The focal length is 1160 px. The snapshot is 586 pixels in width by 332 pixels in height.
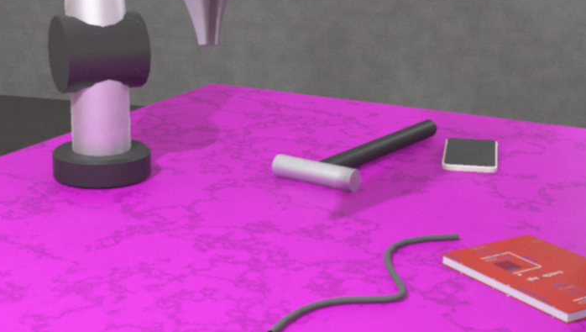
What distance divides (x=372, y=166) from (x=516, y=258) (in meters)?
0.37

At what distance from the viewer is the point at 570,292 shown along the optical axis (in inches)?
40.69

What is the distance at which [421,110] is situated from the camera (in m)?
1.77

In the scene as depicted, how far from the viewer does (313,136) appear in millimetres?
1605

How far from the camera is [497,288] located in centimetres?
106.6

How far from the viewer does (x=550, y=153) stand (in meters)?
1.54

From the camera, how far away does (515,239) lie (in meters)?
1.17

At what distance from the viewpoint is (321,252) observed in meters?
1.16

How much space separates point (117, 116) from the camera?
1356 millimetres

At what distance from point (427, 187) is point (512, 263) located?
288mm

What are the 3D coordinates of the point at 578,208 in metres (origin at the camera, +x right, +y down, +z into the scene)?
(0.322, 0.047, 1.309)

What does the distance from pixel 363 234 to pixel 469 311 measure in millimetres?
218

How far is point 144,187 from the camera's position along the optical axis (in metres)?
1.36

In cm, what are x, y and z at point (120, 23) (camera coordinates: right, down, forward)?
(-19.9, -16.4, 133.5)

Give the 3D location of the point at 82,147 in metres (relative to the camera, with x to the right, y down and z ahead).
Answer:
(-0.247, -0.022, 1.361)

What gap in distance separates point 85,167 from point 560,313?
0.59 metres
